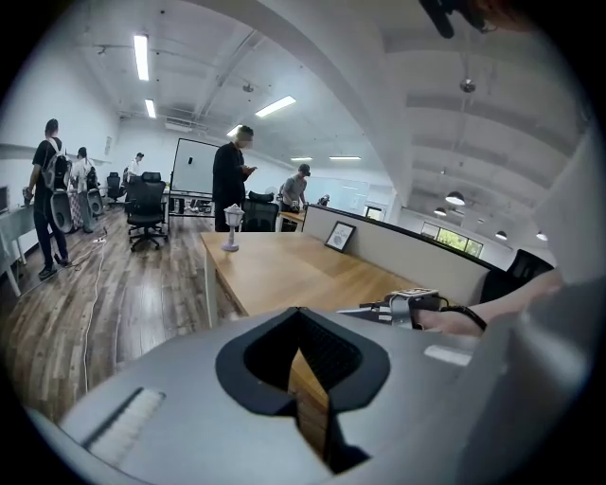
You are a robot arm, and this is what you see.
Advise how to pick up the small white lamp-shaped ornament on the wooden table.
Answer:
Grip its slim stem gently, keeping it upright.
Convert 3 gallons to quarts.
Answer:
12 quarts
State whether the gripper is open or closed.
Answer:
Open
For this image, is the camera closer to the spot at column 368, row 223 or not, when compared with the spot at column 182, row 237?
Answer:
yes
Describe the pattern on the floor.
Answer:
The floor has a wood-grain plank pattern in mixed brown and grayish tones.
